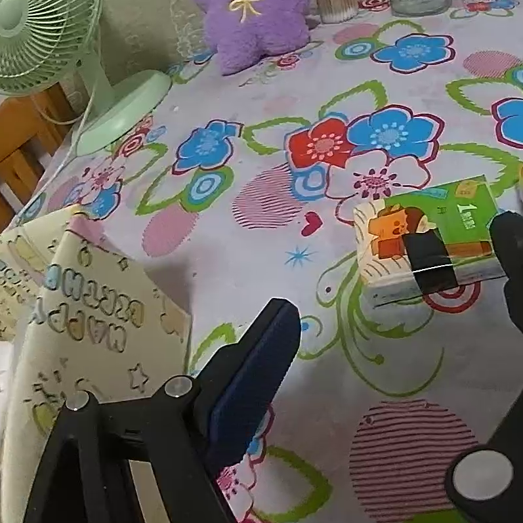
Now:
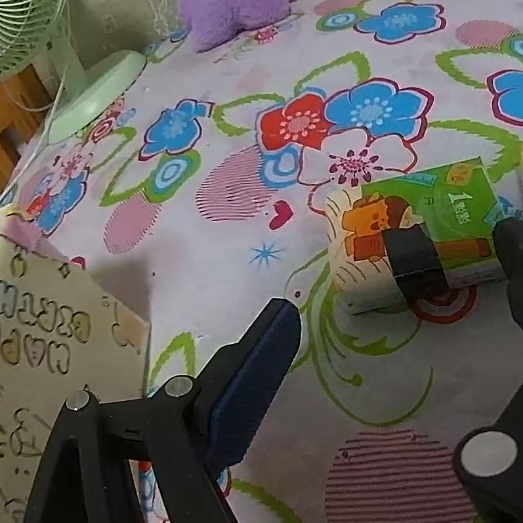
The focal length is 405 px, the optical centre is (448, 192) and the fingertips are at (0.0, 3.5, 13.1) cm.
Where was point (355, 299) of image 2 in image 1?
[380, 291]
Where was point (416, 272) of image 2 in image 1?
[431, 268]
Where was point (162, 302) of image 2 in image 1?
[203, 297]
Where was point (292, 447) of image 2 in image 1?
[322, 416]
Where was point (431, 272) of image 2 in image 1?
[443, 269]
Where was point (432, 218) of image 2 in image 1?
[444, 225]
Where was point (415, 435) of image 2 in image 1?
[428, 403]
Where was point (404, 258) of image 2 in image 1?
[420, 257]
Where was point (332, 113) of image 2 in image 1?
[354, 136]
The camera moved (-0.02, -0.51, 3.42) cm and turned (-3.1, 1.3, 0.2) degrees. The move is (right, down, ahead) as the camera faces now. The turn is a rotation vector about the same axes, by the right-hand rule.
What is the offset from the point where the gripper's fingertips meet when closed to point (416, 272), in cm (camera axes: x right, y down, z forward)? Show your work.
Same point in image 1: (431, 268)
Lens distortion: small
Without the rotation = (431, 268) rotated by (3.1, -1.3, -0.2) degrees = (422, 246)
Shift in y = 246 - 272 = -26 px
Pixels from centre = 246 - 192 = 54 px
Depth = (focal length * move down - pixels from centre * move ahead) / shift = (405 * (-0.51) - 54 * 3.42) / (-26) = (-206.55 - 184.68) / (-26) = -391.23 / (-26) = 15.0 cm
Right of the camera = (x - centre x) * depth / focal length = (416 - 448) * 15.0 / 405 = -1.2 cm
Down from the camera = (y - centre y) * depth / focal length = (272 - 192) * 15.0 / 405 = 3.0 cm
From the fingertips = (right, down, depth) - fingertips = (-1.2, 3.0, 15.0) - (0.0, 3.5, 13.1) = (-1.2, -0.5, 1.9) cm
Would closing now pinch that exact spot? no
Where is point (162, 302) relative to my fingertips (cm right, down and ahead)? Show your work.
Same point in image 1: (203, 297)
Lens distortion: too large to triangulate
Estimated depth: about 16.5 cm
Right of the camera: about -14.8 cm
Down from the camera: about 5.7 cm
From the fingertips = (right, down, depth) - fingertips = (-14.8, 5.7, 16.5) - (0.0, 3.5, 13.1) = (-14.8, 2.2, 3.4) cm
Would closing now pinch that exact spot? no
